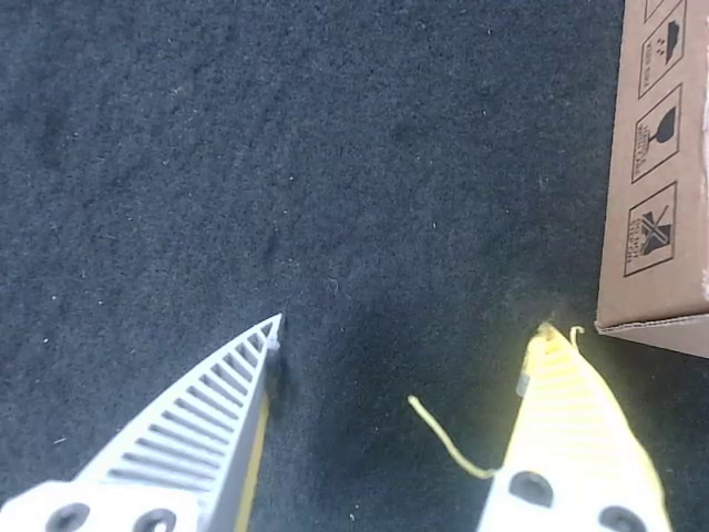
Estimate the distance from the camera to point (324, 43).
Answer: Its depth is about 0.189 m.
What's the depth to the cardboard box seen at (665, 166)?
Answer: I'd estimate 0.143 m.
How far into the scene is point (527, 140), counting from the camera?
Answer: Depth: 0.181 m.
So how much further back is point (418, 73) than point (665, 52), then?
Answer: That's about 0.032 m.
